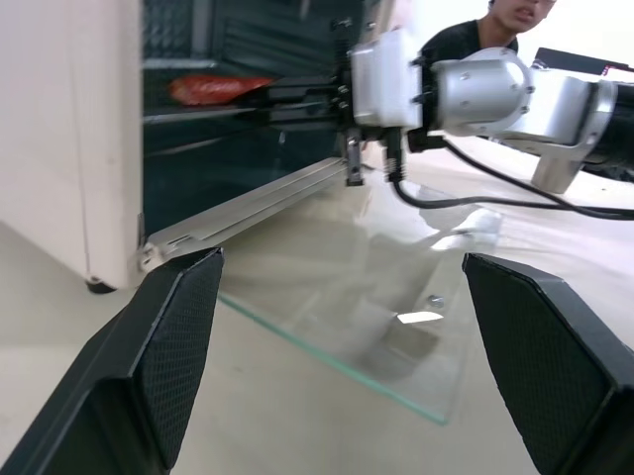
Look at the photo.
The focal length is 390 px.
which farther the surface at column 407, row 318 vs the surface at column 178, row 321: The surface at column 407, row 318
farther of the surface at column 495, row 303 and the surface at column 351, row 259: The surface at column 351, row 259
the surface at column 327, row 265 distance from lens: 29.9 cm
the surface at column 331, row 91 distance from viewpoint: 26.8 cm
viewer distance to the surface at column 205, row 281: 8.6 cm
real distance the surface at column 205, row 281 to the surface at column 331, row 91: 21.5 cm
